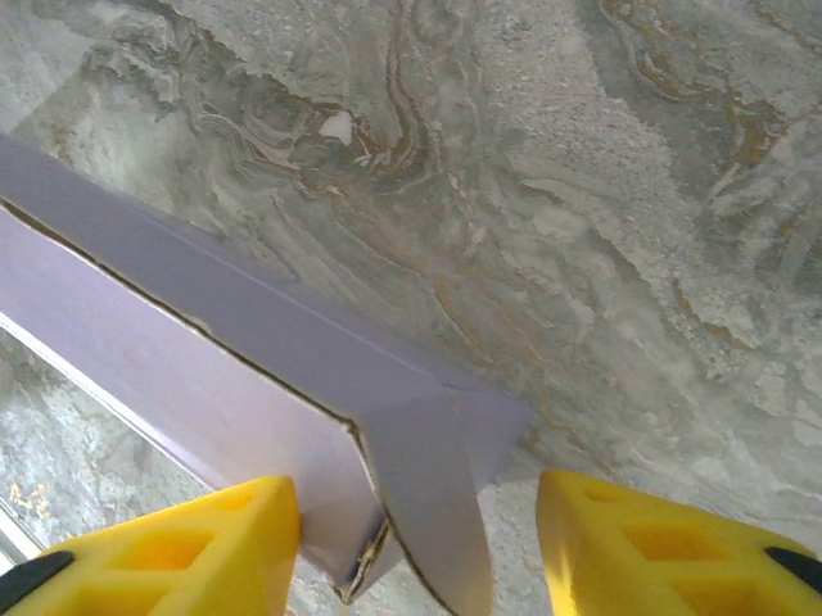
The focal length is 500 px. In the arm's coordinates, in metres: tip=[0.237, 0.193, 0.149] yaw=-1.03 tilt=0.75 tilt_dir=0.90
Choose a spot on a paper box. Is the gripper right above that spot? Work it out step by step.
Paper box: at (249, 377)
Where the gripper would land: (418, 498)
Offset right in the image ≈ -0.027 m
Offset up in the image ≈ 0.022 m
Image right, in the arm's axes = (cos(yaw), sin(yaw)) = (cos(-1.03), sin(-1.03)) = (0.515, -0.857)
Image up, in the arm's axes = (-sin(yaw), cos(yaw)) = (0.857, 0.515)
Move = offset right × image right + offset up × image up = -0.027 × (0.515, -0.857) + 0.022 × (0.857, 0.515) = (0.005, 0.034) m
Goal = tip + move = (0.237, 0.193) + (0.005, 0.034) = (0.242, 0.227) m
Length of the move = √(0.005² + 0.034²) = 0.034 m
Lined up (within 0.02 m)? 0.034 ≥ 0.02, so no
